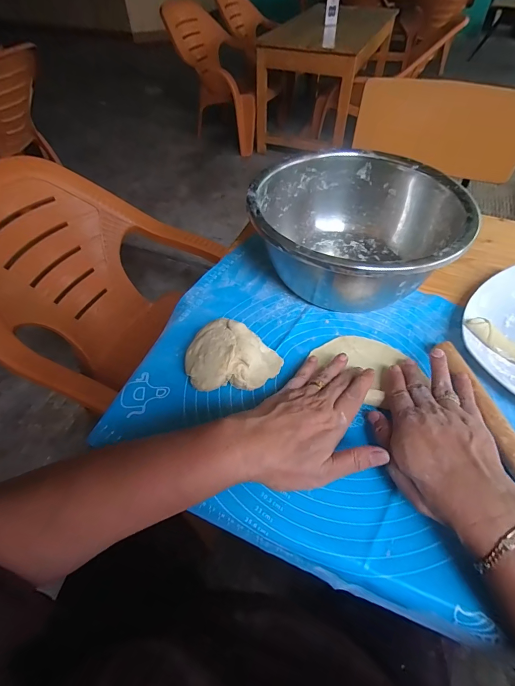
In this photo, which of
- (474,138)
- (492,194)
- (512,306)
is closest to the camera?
(512,306)

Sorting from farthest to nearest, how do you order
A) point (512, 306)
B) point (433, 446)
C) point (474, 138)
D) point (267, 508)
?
point (474, 138) → point (512, 306) → point (267, 508) → point (433, 446)

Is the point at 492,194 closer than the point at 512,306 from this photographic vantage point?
No

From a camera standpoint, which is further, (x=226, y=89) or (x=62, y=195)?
(x=226, y=89)

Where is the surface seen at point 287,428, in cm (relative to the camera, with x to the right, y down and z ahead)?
(2.6, 7.3, 30.1)

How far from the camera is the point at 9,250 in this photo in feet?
2.585

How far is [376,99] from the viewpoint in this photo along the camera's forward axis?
2.891 feet

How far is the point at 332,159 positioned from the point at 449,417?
397 millimetres

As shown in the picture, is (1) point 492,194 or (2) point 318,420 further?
(1) point 492,194

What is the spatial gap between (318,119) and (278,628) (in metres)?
2.264

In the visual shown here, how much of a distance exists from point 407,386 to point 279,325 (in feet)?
0.546

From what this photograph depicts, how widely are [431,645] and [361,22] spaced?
2.730 meters

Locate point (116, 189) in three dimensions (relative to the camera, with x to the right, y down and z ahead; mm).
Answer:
(-749, -817, 1865)

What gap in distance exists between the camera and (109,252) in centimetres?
97.2

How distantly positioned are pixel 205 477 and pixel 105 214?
900 mm

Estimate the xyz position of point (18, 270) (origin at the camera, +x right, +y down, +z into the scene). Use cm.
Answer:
(-54.7, -16.6, 80.3)

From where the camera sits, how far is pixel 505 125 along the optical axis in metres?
0.826

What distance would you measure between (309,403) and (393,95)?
35.74 inches

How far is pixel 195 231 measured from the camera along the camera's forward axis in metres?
1.622

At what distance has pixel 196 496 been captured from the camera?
0.915ft

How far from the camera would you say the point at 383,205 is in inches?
21.00

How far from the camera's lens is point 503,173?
2.893ft

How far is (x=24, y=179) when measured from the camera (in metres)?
0.827
